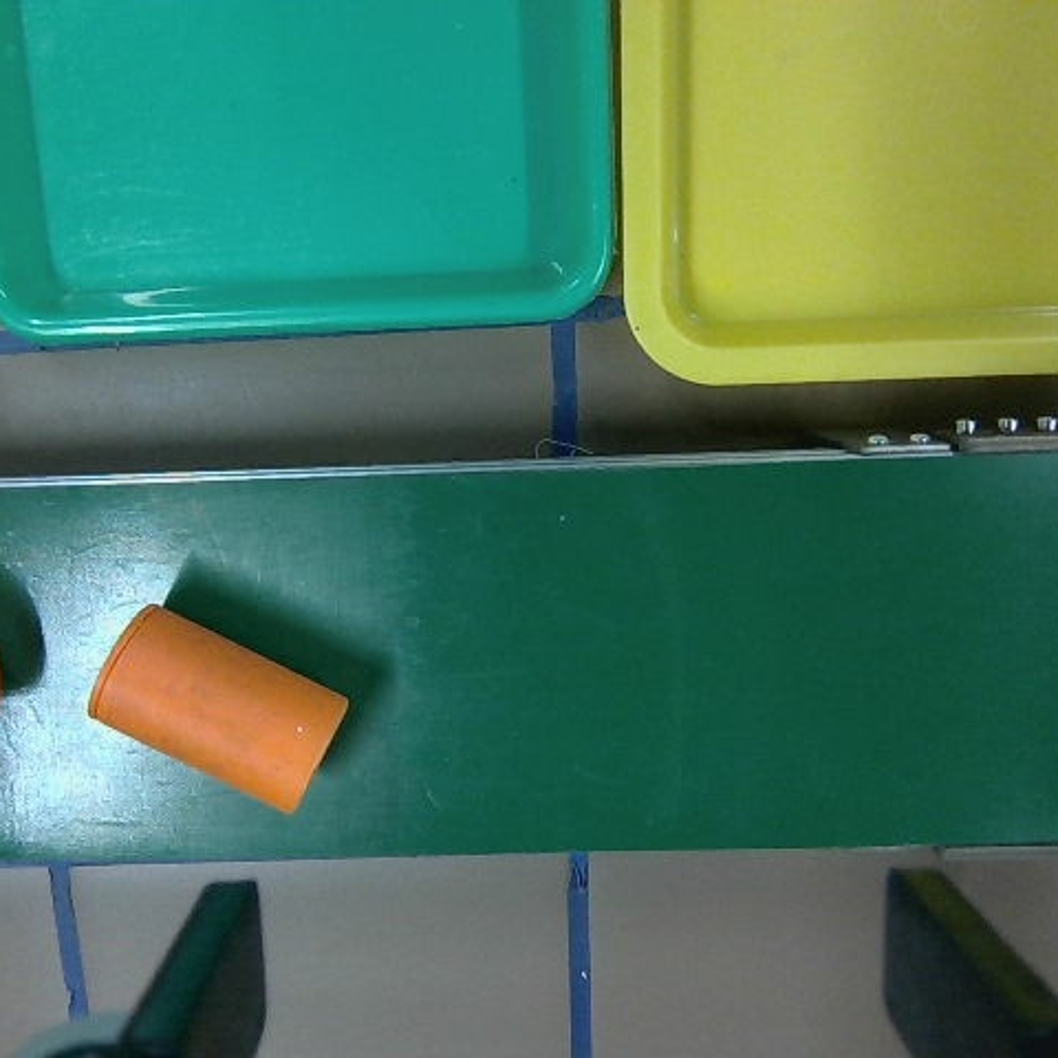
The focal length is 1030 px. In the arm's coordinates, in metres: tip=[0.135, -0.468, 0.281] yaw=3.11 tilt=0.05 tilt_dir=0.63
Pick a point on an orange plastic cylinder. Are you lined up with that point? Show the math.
Orange plastic cylinder: pixel (181, 688)
Going straight down, the gripper lands at: (550, 600)
Offset right in the picture: about -0.130 m
Offset up in the picture: about -0.024 m
Picture right, in the arm's axes = (cos(yaw), sin(yaw)) = (cos(3.11), sin(3.11)) = (-1.000, 0.032)
Picture up, in the arm's axes = (-sin(yaw), cos(yaw)) = (-0.032, -1.000)
Move = offset right * picture right + offset up * picture up = -0.130 * (-1.000, 0.032) + (-0.024) * (-0.032, -1.000) = (0.131, 0.020) m
Goal = tip + move = (0.135, -0.468) + (0.131, 0.020) = (0.266, -0.448) m
Distance to move = sqrt(0.131^2 + 0.020^2) = 0.133 m
Lined up (within 0.02 m)? 0.133 >= 0.02, so no
